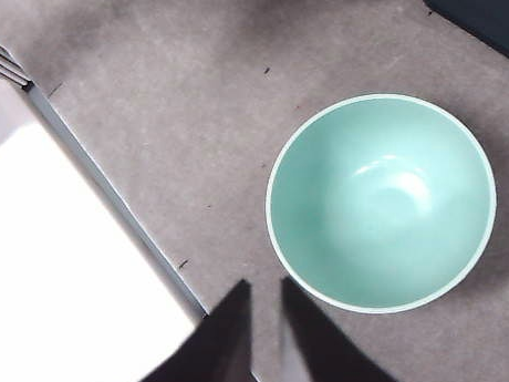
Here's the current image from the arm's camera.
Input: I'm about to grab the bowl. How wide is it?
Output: 4.6 inches
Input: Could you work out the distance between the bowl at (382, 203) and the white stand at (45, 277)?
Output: 10.6 inches
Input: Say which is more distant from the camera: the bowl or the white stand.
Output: the white stand
